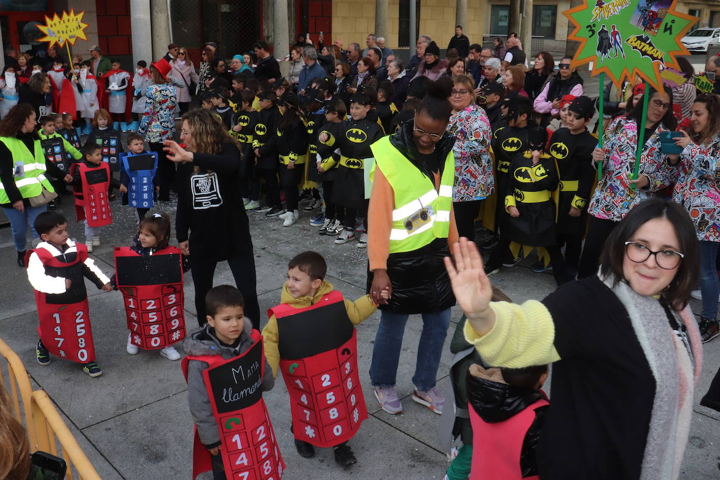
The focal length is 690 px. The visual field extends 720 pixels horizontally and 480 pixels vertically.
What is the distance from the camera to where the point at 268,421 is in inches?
134

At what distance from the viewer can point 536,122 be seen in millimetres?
7580

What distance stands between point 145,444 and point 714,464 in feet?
10.4

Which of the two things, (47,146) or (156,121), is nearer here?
(47,146)

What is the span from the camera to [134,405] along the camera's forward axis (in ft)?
14.4

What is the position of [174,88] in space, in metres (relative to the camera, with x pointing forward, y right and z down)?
(9.39, -2.56, -2.10)

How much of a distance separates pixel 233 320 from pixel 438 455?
4.81 ft

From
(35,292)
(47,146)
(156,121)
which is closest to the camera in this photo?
(35,292)

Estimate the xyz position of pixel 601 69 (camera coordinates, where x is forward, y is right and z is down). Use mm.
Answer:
(5414, 1899, -1343)

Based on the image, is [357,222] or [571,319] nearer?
[571,319]

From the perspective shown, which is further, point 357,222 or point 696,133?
point 357,222

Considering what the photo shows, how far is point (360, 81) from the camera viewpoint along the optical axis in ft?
36.8

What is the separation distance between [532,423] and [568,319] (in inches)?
20.3

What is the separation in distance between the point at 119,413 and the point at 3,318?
2094 millimetres

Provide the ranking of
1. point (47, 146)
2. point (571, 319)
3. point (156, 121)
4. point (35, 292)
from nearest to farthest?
point (571, 319)
point (35, 292)
point (47, 146)
point (156, 121)

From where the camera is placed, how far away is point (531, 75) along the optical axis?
1092 cm

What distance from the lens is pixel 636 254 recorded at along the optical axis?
2.14m

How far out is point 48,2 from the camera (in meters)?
17.9

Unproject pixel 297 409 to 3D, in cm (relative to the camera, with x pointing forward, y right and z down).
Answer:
(367, -34, 90)

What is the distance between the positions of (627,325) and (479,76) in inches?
466

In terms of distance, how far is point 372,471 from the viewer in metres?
3.73

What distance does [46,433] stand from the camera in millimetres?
2705

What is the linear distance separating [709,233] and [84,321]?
4.55 metres
